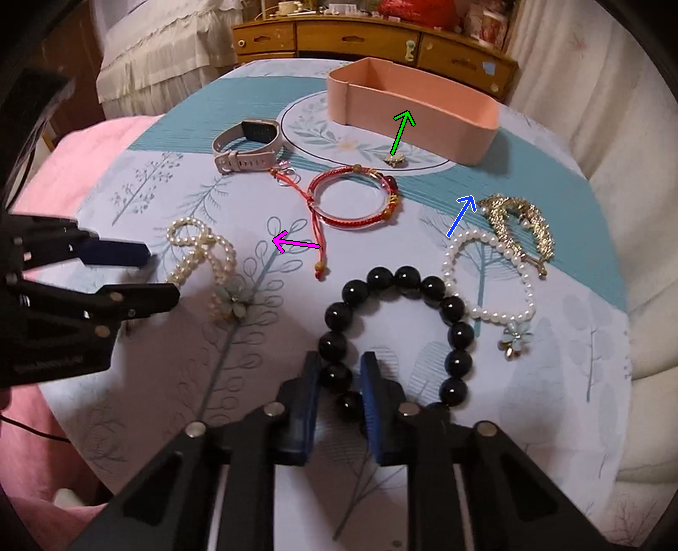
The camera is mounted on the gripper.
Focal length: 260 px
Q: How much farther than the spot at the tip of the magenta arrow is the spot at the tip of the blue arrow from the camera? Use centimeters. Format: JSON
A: {"value_cm": 2.4}
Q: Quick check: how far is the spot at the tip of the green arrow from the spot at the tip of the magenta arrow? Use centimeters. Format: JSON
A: {"value_cm": 16.2}
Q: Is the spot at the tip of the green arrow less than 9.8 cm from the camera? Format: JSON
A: {"value": false}
